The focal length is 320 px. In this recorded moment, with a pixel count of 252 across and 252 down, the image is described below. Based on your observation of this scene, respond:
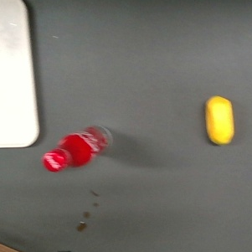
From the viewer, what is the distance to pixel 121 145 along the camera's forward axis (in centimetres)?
60.1

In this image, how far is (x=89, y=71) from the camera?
59.7 centimetres

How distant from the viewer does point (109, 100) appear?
596 millimetres

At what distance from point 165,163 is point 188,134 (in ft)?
0.228

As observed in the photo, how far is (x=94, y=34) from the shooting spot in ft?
1.928

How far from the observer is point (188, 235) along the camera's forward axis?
1.950 ft

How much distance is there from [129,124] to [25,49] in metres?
0.222

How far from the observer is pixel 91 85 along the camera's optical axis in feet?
1.965

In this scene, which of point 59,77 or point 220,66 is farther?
point 59,77

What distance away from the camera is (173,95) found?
0.572 meters

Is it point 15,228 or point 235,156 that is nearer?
point 235,156

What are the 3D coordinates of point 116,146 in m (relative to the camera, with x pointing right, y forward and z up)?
(-0.015, 0.603, -0.039)

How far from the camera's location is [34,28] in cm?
60.7

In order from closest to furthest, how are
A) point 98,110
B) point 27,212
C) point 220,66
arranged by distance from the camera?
point 220,66
point 98,110
point 27,212

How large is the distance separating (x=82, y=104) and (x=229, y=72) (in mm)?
267

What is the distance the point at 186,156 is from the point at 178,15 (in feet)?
0.811

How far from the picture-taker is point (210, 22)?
0.546 m

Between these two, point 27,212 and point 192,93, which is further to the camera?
point 27,212

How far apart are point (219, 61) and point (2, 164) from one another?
443 millimetres

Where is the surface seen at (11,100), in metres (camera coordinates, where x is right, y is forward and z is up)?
(-0.203, 0.630, 0.044)

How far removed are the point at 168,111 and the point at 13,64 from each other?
0.287m

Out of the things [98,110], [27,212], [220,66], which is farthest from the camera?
[27,212]

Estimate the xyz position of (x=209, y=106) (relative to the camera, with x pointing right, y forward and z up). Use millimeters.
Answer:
(139, 525, 32)
